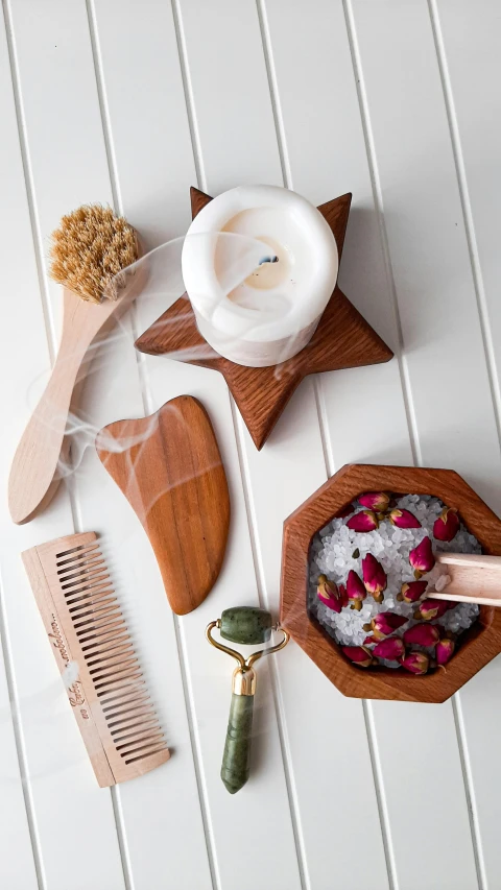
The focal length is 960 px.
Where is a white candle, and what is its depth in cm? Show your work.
Location: (269, 278)
Edge pixels: (253, 365), (265, 186)
Size in pixels = √((265 − 253)² + (365 − 186)²) = 179 px
True size ≈ 7.6 cm
Distance = focal length × true size ÷ size in pixels = 960 × 7.6 ÷ 179 = 40.8 cm
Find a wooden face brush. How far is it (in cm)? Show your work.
Location: (84, 320)
Edge pixels: (21, 521), (109, 208)
Size in pixels = √((109 − 21)² + (521 − 208)²) = 325 px
True size ≈ 16.8 cm
Distance = focal length × true size ÷ size in pixels = 960 × 16.8 ÷ 325 = 49.6 cm
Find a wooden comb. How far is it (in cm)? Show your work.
Location: (95, 657)
Edge pixels: (57, 538), (137, 774)
Size in pixels = √((137 − 57)² + (774 − 538)²) = 249 px
True size ≈ 12.5 cm
Distance = focal length × true size ÷ size in pixels = 960 × 12.5 ÷ 249 = 48.2 cm
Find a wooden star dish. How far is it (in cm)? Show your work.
Location: (286, 376)
Edge pixels: (140, 351), (365, 321)
Size in pixels = √((365 − 140)² + (351 − 321)²) = 227 px
True size ≈ 12.1 cm
Distance = focal length × true size ÷ size in pixels = 960 × 12.1 ÷ 227 = 51.2 cm
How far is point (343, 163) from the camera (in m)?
0.55
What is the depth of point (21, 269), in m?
0.55
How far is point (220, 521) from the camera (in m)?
0.53
